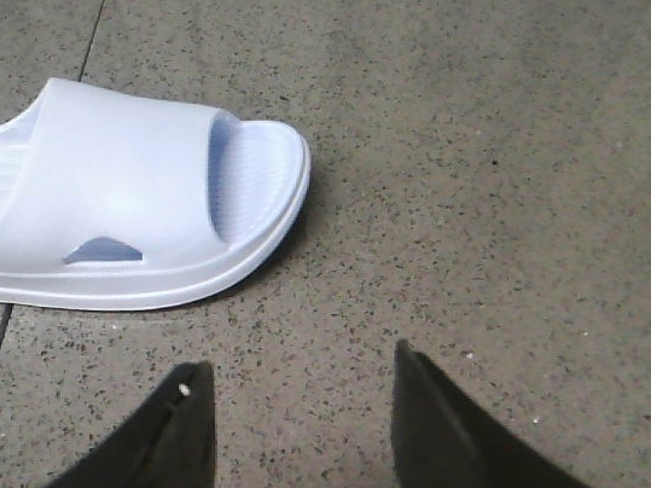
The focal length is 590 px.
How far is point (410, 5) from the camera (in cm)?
41.7
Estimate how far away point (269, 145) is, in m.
0.291
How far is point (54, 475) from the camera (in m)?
0.222
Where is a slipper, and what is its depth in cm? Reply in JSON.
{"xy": [106, 199], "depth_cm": 24.5}
